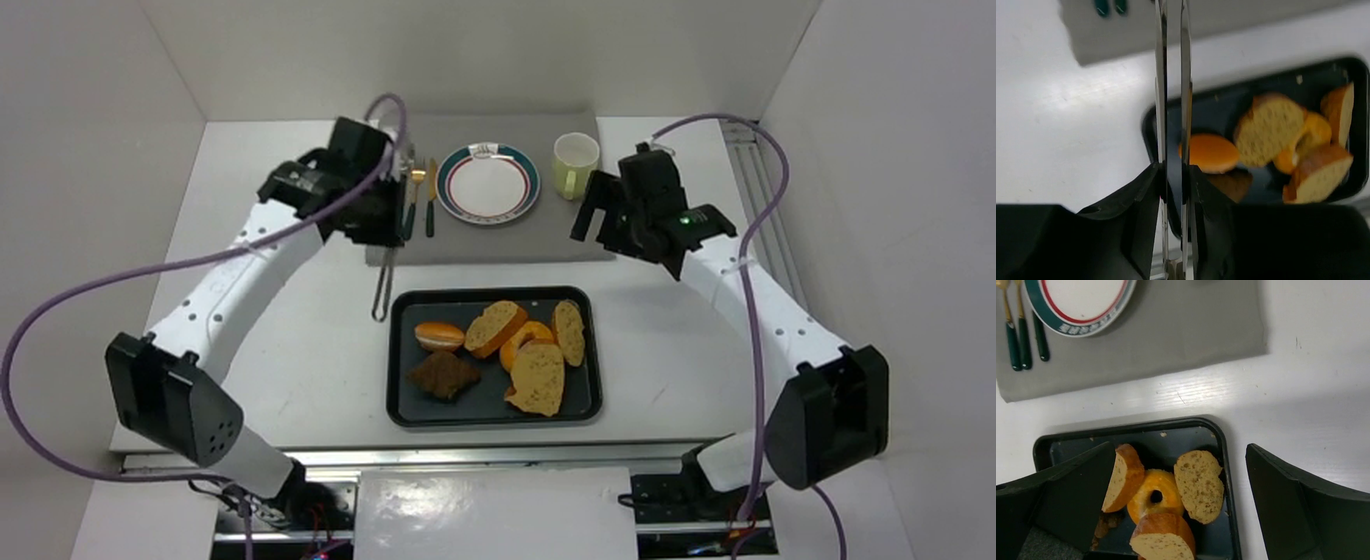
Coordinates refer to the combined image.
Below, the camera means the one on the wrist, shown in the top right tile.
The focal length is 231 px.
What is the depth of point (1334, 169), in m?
0.321
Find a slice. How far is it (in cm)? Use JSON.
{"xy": [1269, 128], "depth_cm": 31.9}
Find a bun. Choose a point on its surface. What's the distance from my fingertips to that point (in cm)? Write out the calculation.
Where the fingertips would meet: at (1173, 168), depth ≈ 14.9 cm
Bun: at (1210, 153), depth ≈ 31.4 cm
Ahead = object depth − fingertip depth = 31.4 − 14.9 = 16.5 cm
Right of the fingertips ≈ 4.3 cm
Down from the fingertips ≈ -0.1 cm
Total distance = √(ahead² + right² + down²) = √(16.5² + 4.3² + (-0.1)²) = 17.1 cm
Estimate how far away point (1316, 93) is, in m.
0.353
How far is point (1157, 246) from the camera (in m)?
0.396
